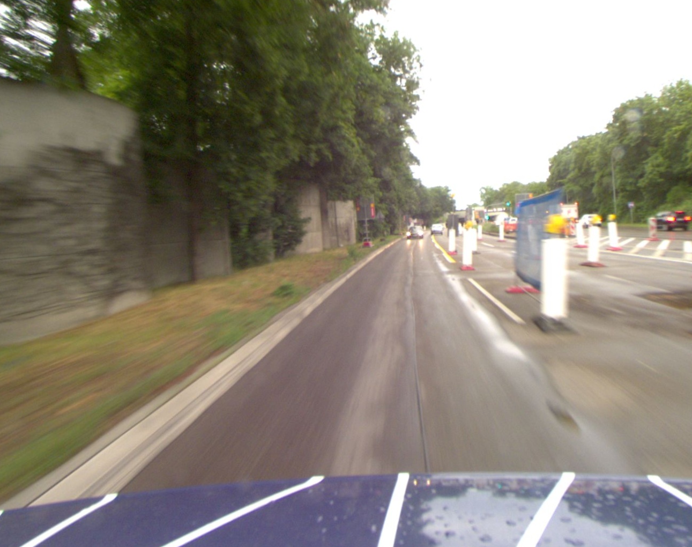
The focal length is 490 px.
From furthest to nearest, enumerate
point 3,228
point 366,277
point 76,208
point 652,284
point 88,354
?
point 366,277, point 652,284, point 76,208, point 3,228, point 88,354

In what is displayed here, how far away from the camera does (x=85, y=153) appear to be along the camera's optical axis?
31.3 feet

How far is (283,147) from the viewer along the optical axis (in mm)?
17066

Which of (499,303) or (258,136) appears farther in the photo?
(258,136)

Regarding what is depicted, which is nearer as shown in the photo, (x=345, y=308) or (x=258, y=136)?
(x=345, y=308)

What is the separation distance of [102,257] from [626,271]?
44.1ft

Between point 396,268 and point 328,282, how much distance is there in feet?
16.6

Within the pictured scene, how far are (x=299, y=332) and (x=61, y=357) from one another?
10.3ft

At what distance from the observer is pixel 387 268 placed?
59.9 feet

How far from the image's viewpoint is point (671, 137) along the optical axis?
46427 millimetres

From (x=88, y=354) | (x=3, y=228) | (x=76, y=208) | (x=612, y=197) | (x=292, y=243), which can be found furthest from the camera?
(x=612, y=197)

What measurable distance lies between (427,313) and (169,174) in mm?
10983

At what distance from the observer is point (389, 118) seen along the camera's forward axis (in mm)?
35151

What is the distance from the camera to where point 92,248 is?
382 inches

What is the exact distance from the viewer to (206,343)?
22.3 ft

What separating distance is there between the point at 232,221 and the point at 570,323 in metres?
12.8

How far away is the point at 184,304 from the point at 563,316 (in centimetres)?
732

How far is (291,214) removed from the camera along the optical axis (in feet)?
76.7

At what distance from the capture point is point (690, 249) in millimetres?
18704

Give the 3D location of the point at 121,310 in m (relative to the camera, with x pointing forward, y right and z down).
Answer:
(10.39, -4.33, 0.68)

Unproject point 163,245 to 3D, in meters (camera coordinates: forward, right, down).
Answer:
(16.27, -5.65, -0.94)

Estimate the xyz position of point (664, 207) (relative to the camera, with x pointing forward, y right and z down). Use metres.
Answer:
(48.66, 34.70, -7.10)
